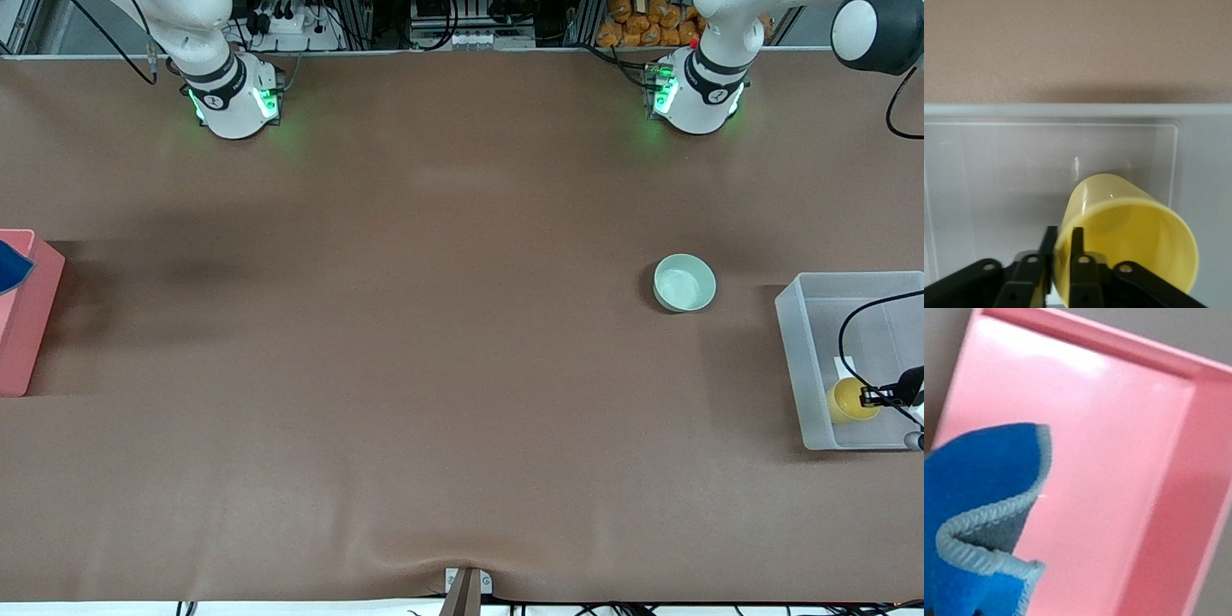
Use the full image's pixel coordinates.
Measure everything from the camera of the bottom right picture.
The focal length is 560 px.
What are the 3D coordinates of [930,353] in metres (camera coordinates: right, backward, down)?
(-0.129, -0.474, -0.095)

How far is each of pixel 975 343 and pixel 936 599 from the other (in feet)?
1.209

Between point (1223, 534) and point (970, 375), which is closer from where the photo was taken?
point (970, 375)

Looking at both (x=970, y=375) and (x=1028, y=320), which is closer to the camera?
(x=1028, y=320)

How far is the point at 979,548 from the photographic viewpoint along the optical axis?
0.488 feet

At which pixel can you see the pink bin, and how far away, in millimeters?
(1131,459), 552 millimeters

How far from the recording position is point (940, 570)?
0.146 metres

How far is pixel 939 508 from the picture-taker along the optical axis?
0.195m

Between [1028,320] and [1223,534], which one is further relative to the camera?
[1223,534]

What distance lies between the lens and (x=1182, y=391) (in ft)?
1.804

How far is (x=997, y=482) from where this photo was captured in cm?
19.2

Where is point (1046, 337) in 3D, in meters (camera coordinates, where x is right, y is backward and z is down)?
(-0.029, -0.499, -0.112)

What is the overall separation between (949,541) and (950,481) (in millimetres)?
59

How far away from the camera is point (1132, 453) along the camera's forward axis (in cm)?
55.1

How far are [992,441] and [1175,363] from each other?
12.17 inches

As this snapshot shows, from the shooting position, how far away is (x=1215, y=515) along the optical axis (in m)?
0.485

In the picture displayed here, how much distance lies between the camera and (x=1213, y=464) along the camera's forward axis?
503 mm

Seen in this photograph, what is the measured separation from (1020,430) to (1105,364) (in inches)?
12.89
